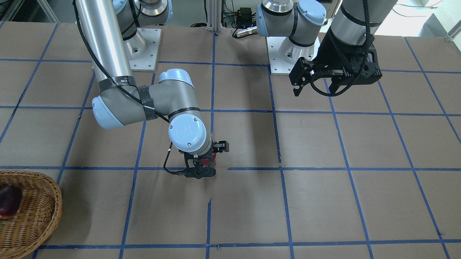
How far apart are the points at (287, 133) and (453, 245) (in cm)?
60.7
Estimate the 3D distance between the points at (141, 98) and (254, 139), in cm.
47.7
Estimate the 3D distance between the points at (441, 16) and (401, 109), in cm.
214.4
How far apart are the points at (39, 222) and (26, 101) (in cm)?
49.0
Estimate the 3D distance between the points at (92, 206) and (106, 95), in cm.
42.0
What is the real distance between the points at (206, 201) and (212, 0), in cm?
81.8
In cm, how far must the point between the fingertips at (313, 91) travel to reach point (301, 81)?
7.3
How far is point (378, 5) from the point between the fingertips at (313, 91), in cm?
24.9
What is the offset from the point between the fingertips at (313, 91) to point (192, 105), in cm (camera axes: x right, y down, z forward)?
-28.5, 3.6, -3.5
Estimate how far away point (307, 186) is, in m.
0.84
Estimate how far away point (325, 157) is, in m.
0.90
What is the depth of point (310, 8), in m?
0.93
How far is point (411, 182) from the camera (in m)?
0.86
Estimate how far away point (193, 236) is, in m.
0.74
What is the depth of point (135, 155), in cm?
86.6
